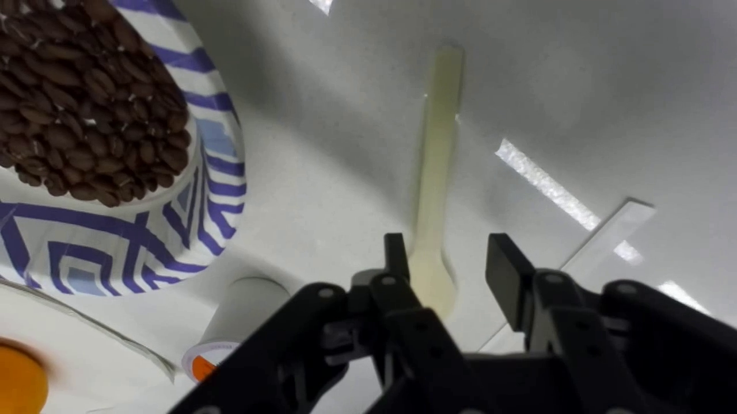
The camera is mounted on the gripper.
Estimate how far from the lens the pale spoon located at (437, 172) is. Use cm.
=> It's roughly 17.5 centimeters from the lens.
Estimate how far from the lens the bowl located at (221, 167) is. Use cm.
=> It's roughly 13.6 centimeters from the lens.
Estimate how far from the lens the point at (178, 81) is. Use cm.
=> It's roughly 11.9 centimeters from the lens.
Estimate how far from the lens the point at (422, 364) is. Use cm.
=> It's roughly 8.4 centimeters from the lens.
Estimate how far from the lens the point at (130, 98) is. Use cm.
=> It's roughly 15.8 centimeters from the lens.
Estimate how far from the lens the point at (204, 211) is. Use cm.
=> It's roughly 15.3 centimeters from the lens.
